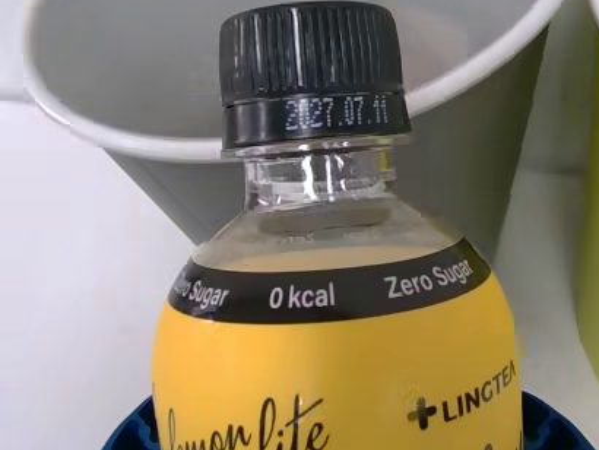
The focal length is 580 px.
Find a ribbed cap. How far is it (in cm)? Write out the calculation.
Pixel: (281, 98)
Edge pixels: (305, 3), (317, 137)
Size in pixels = sqrt((317 - 305)^2 + (137 - 3)^2) = 135 px
True size ≈ 2.2 cm
Depth = focal length * true size / size in pixels = 580 * 2.2 / 135 = 9.5 cm
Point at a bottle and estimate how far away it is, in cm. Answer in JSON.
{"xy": [339, 414], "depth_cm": 7.7}
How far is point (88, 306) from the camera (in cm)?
41.1
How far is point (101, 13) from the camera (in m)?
0.25
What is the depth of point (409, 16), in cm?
30.6
